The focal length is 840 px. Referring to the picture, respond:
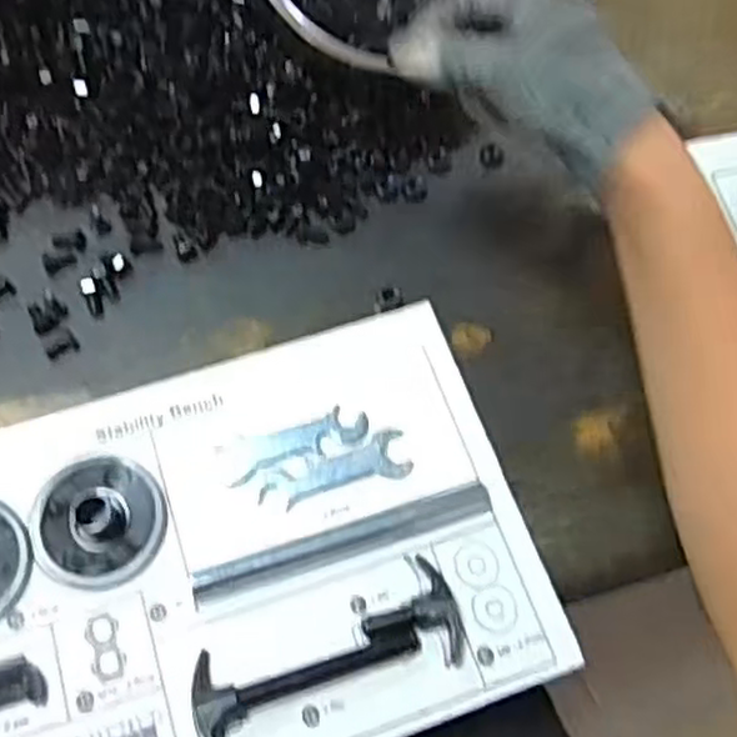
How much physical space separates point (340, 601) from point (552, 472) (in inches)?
5.82

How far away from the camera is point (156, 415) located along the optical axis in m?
0.500

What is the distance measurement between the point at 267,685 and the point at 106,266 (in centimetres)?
27.2

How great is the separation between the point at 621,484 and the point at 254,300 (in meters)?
0.254

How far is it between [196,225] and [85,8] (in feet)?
0.515

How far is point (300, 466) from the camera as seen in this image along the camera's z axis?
0.500 m

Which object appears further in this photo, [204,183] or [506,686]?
[204,183]

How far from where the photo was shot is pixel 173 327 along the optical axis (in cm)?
52.9

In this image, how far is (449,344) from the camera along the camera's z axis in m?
0.534

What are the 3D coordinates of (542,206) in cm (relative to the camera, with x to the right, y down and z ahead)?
(11.9, -11.3, 57.9)

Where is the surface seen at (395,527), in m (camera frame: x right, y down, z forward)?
(0.014, 0.089, 0.491)

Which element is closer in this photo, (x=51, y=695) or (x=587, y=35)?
(x=587, y=35)

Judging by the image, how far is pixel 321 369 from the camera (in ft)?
1.728

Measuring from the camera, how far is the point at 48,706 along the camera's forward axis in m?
0.441

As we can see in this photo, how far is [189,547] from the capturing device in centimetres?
47.5

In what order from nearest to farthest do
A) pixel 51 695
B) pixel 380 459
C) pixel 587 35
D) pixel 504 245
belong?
pixel 587 35 → pixel 51 695 → pixel 380 459 → pixel 504 245

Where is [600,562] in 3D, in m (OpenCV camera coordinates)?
(0.131, 0.109, 0.503)

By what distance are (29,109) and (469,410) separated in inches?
13.64

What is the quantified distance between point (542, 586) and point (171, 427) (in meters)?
0.231

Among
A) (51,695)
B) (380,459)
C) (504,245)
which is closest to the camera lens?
(51,695)

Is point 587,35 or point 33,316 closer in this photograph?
point 587,35

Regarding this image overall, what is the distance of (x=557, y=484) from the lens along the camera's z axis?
1.686ft

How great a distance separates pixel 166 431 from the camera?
19.62 inches
